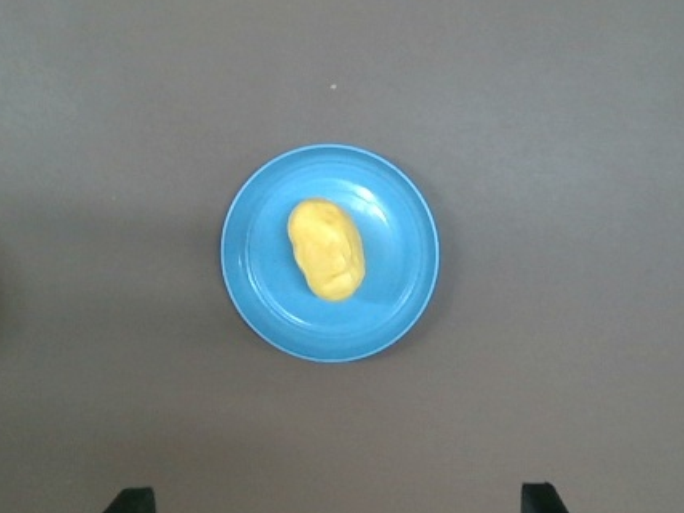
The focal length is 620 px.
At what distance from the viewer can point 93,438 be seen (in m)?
0.63

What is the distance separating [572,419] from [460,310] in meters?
0.15

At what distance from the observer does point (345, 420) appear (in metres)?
0.60

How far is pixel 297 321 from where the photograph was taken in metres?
0.58

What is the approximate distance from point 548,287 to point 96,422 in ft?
1.51

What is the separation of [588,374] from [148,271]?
0.43 m

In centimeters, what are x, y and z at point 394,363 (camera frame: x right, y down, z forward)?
(5.1, 10.2, 58.9)

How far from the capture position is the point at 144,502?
0.15 metres

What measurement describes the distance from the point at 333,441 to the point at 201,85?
0.36 m

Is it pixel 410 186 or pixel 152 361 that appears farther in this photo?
pixel 152 361

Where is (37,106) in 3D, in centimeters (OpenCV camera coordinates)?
(-28.4, -14.0, 59.8)

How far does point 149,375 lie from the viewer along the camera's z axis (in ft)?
2.02

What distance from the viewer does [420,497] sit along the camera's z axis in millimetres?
600

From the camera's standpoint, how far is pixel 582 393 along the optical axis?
572 mm

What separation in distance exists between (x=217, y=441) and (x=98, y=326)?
0.16 meters

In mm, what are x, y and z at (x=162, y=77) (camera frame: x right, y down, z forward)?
(-164, -164, 583)

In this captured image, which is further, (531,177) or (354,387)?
(354,387)

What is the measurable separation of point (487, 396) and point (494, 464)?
0.224 feet

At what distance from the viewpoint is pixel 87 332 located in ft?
2.03

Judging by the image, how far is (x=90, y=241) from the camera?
1.993 feet

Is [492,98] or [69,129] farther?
[69,129]
